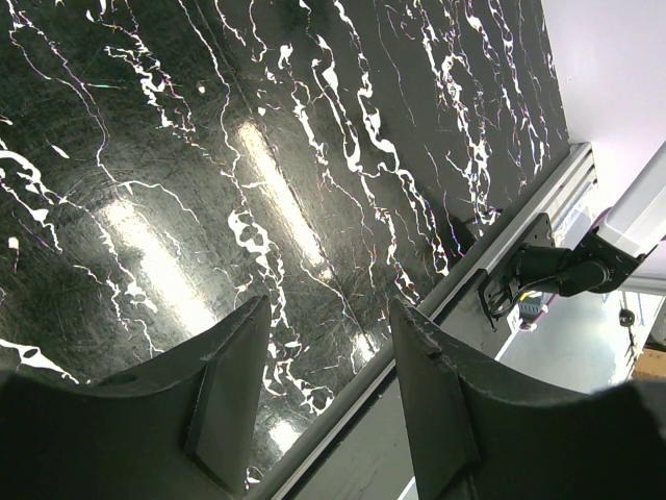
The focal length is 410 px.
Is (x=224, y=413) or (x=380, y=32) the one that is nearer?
(x=224, y=413)

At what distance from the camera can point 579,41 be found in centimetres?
62.3

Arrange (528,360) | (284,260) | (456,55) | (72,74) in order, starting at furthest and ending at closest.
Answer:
1. (528,360)
2. (456,55)
3. (284,260)
4. (72,74)

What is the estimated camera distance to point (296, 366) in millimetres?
358

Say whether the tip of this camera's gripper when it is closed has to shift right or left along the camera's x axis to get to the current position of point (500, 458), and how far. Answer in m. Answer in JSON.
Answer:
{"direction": "right", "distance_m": 0.025}

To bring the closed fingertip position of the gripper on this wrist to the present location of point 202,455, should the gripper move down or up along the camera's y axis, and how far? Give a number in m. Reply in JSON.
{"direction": "down", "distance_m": 0.019}

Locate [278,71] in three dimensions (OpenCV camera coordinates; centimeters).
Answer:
(-4.6, -14.8, 32.7)

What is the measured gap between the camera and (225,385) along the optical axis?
0.300ft

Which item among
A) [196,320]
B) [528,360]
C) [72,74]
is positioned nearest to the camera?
[72,74]

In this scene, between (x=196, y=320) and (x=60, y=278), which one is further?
(x=196, y=320)

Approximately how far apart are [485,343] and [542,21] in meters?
0.472

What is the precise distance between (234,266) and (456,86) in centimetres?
33.8

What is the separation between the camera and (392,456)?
1.431 ft

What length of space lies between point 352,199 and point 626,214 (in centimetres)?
30.2

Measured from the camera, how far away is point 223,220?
30.7cm

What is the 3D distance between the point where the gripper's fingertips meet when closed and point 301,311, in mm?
212

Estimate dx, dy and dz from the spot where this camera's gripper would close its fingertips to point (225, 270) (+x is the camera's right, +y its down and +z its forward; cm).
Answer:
(-8.2, -0.7, 16.1)

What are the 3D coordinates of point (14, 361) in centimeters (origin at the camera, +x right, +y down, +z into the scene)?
(-18.7, 6.3, 23.4)

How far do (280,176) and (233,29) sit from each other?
4.48 inches

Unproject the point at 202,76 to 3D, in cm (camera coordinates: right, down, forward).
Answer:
(-9.5, -12.7, 29.0)

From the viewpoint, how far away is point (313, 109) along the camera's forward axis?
1.150 feet

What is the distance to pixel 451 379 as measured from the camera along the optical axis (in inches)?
3.04

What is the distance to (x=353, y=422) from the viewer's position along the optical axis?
1.330 feet

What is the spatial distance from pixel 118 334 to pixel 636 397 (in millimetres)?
291

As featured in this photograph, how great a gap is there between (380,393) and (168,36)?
0.369m

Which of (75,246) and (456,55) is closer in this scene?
(75,246)

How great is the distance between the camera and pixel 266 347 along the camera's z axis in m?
0.143
